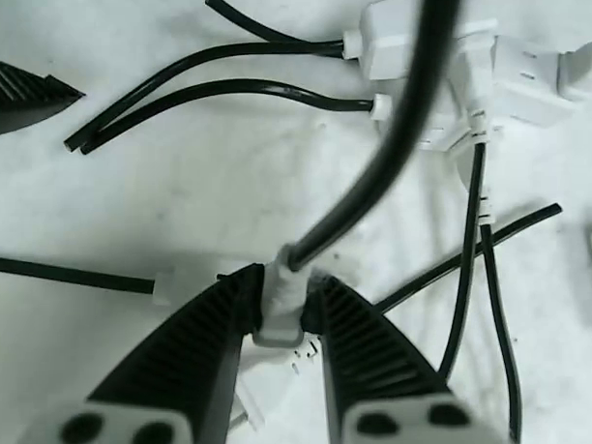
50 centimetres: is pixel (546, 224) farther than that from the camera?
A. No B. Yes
A. No
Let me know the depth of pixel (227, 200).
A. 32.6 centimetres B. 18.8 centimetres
B. 18.8 centimetres
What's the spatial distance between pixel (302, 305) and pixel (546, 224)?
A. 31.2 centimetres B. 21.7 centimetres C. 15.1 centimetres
C. 15.1 centimetres
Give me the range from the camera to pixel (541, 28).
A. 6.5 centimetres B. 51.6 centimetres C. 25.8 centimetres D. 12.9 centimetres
C. 25.8 centimetres
